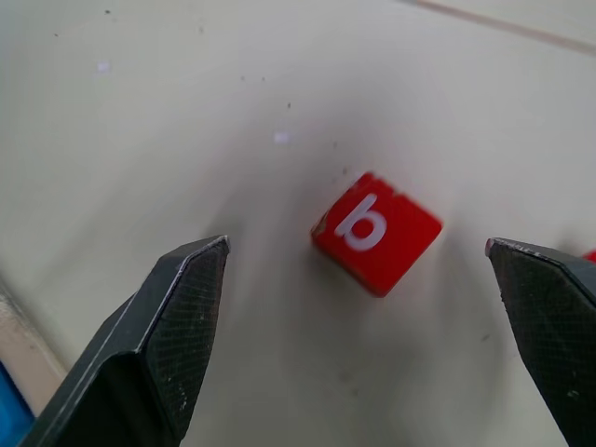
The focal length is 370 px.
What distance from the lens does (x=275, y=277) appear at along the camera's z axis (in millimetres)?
114

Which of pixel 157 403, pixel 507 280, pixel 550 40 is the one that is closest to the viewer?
pixel 157 403

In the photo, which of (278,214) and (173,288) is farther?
(278,214)

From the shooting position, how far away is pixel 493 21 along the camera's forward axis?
16.7cm

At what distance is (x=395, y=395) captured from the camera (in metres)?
0.099

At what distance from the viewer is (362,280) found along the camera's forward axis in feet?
0.355

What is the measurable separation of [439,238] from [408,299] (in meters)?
0.023

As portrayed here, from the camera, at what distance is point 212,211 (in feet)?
0.410

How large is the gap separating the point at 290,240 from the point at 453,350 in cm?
5.8

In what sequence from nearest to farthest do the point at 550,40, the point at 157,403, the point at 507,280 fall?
the point at 157,403 < the point at 507,280 < the point at 550,40

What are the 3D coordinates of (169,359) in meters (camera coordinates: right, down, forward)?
(-0.022, 0.024, 0.065)

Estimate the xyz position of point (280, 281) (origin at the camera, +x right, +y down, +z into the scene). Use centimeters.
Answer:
(-0.4, 1.8, 11.4)

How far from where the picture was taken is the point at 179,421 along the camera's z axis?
6.8cm

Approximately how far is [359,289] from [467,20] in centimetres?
14.0

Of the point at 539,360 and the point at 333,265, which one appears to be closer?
the point at 539,360

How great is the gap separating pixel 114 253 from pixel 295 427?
3.03 inches

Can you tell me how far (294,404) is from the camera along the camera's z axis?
0.098m

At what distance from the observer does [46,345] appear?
4.20 inches

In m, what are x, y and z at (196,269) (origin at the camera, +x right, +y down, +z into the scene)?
(-0.021, 0.010, 0.079)

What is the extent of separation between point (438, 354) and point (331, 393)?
1.26 inches

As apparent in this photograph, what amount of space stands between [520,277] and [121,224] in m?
0.118

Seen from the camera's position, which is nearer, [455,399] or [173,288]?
[173,288]

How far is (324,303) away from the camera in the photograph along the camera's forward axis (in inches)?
4.38
